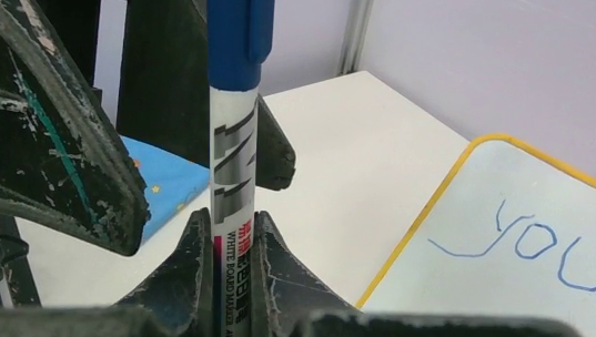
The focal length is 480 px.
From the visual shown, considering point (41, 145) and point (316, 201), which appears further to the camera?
point (316, 201)

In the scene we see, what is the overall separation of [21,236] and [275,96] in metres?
0.492

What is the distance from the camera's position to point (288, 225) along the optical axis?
640 mm

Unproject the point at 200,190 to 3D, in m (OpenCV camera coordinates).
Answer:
(-0.137, 0.030, 0.660)

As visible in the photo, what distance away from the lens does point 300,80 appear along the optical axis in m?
0.998

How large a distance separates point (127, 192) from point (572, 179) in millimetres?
381

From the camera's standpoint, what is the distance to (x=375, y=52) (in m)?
0.976

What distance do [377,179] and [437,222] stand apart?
1.013 ft

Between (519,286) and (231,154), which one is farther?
(519,286)

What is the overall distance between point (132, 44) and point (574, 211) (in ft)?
1.144

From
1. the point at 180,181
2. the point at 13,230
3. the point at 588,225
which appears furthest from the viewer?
the point at 180,181

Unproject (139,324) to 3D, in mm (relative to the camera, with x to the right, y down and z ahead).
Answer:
(-12, 11, 34)

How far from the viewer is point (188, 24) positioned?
0.518 feet

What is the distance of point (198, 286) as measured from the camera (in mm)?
86

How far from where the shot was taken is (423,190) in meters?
0.734

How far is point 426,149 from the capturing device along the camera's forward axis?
2.673 feet

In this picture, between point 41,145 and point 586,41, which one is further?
point 586,41

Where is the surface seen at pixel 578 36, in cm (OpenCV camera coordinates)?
(36.9, -17.6, 68.0)

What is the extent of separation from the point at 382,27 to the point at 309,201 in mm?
434

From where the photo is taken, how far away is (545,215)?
1.288ft

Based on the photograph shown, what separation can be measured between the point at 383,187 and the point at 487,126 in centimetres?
23.3

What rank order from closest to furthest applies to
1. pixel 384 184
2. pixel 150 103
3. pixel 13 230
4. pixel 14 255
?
pixel 150 103
pixel 14 255
pixel 13 230
pixel 384 184

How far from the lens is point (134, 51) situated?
168 mm
